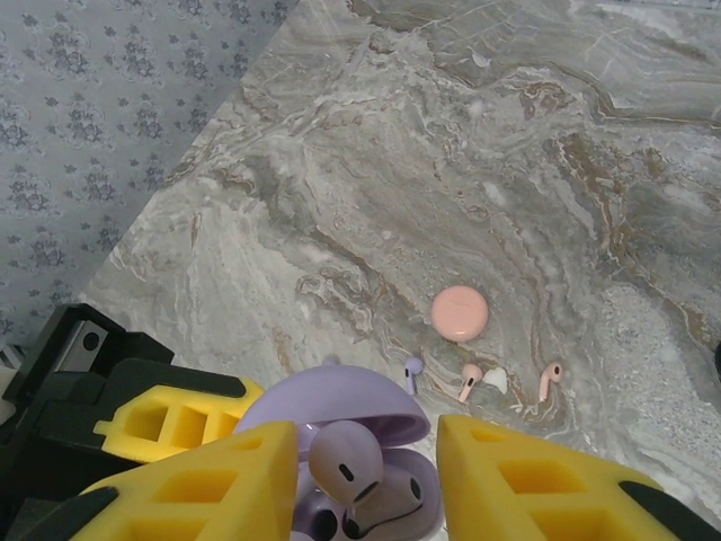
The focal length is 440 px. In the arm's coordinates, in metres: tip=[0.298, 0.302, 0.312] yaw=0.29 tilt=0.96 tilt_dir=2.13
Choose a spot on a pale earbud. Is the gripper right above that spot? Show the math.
Pale earbud: pixel (344, 455)
Where the gripper would land: (372, 439)
Gap right in the picture ~ -0.006 m
Gap up in the picture ~ -0.003 m
Picture right, in the arm's axes = (cos(yaw), sin(yaw)) = (cos(0.29), sin(0.29)) = (0.958, 0.286)
Picture up, in the arm's axes = (-sin(yaw), cos(yaw)) = (-0.286, 0.958)
Move = gap right * picture right + gap up * picture up = -0.006 * (0.958, 0.286) + (-0.003) * (-0.286, 0.958) = (-0.005, -0.005) m
Target = tip + move = (0.298, 0.302) + (-0.005, -0.005) = (0.293, 0.297) m
Distance to move = sqrt((-0.005)**2 + (-0.005)**2) = 0.007 m
Lined up (within 0.02 m)? 0.007 < 0.02, so yes
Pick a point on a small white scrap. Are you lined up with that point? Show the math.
Small white scrap: pixel (497, 378)
Where the gripper would land: (372, 439)
Gap right in the picture ~ 0.007 m
Gap up in the picture ~ 0.074 m
Picture right, in the arm's axes = (cos(yaw), sin(yaw)) = (cos(0.29), sin(0.29)) = (0.958, 0.286)
Picture up, in the arm's axes = (-sin(yaw), cos(yaw)) = (-0.286, 0.958)
Move = gap right * picture right + gap up * picture up = 0.007 * (0.958, 0.286) + 0.074 * (-0.286, 0.958) = (-0.014, 0.073) m
Target = tip + move = (0.298, 0.302) + (-0.014, 0.073) = (0.284, 0.375) m
Distance to move = sqrt((-0.014)**2 + 0.073**2) = 0.074 m
Lined up (within 0.02 m)? 0.074 >= 0.02, so no
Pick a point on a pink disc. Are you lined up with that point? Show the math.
Pink disc: pixel (459, 312)
Where the gripper would land: (372, 439)
Gap right in the picture ~ -0.015 m (measured in the arm's xy plane; from this camera angle, the point appears right of the landing spot)
Gap up in the picture ~ 0.129 m
Picture right, in the arm's axes = (cos(yaw), sin(yaw)) = (cos(0.29), sin(0.29)) = (0.958, 0.286)
Picture up, in the arm's axes = (-sin(yaw), cos(yaw)) = (-0.286, 0.958)
Move = gap right * picture right + gap up * picture up = -0.015 * (0.958, 0.286) + 0.129 * (-0.286, 0.958) = (-0.051, 0.119) m
Target = tip + move = (0.298, 0.302) + (-0.051, 0.119) = (0.247, 0.421) m
Distance to move = sqrt((-0.051)**2 + 0.119**2) = 0.129 m
Lined up (within 0.02 m)? 0.129 >= 0.02, so no
